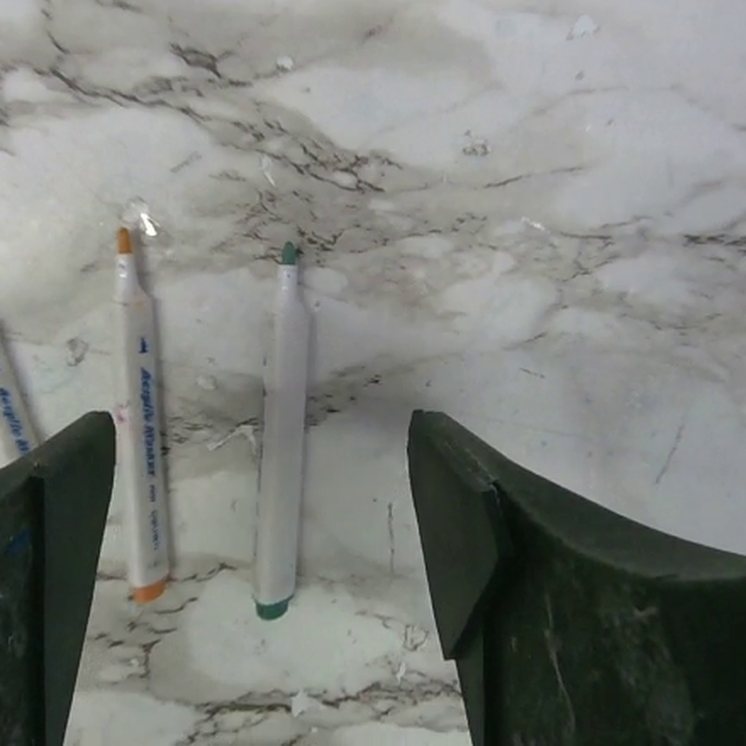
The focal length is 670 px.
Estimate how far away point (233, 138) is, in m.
0.190
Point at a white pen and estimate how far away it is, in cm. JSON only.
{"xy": [287, 356], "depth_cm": 19.7}
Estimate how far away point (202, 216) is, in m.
0.194
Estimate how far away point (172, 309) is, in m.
0.199
